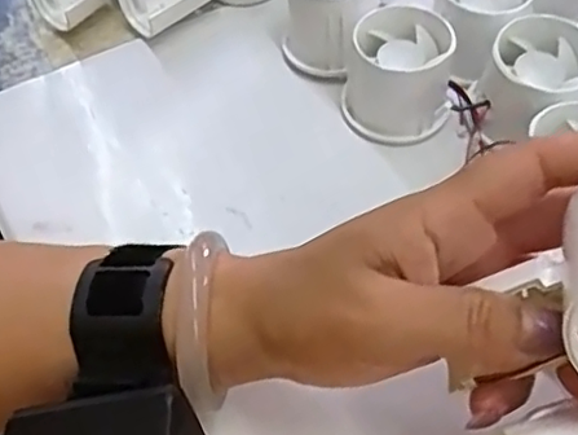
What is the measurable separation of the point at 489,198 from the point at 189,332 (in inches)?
4.65

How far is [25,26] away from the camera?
0.462m

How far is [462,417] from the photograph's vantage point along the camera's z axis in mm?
311

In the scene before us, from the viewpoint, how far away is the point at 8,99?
16.80 inches

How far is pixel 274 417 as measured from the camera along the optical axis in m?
0.310

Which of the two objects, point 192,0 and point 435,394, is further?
point 192,0

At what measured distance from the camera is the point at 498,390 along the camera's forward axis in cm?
25.2

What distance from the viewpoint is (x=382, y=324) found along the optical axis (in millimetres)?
230

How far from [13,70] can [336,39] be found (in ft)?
0.633

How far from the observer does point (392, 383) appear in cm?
31.5

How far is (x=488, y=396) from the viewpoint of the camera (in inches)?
9.90

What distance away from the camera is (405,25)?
40.1 centimetres

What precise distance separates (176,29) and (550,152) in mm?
282

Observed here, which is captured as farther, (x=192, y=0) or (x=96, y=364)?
(x=192, y=0)

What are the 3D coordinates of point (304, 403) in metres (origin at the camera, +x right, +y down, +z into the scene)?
(0.006, 0.076, 0.314)

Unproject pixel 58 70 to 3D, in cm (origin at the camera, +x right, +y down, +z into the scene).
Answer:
(-13.7, -8.7, 43.9)

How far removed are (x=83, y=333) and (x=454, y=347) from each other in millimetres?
134

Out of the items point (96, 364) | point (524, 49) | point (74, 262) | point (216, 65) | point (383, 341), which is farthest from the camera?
point (216, 65)

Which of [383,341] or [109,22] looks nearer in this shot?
[383,341]

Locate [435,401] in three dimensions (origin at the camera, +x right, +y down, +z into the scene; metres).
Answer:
(0.060, 0.075, 0.313)

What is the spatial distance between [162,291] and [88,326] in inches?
1.18

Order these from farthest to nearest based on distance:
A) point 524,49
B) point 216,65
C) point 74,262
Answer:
point 216,65 → point 524,49 → point 74,262
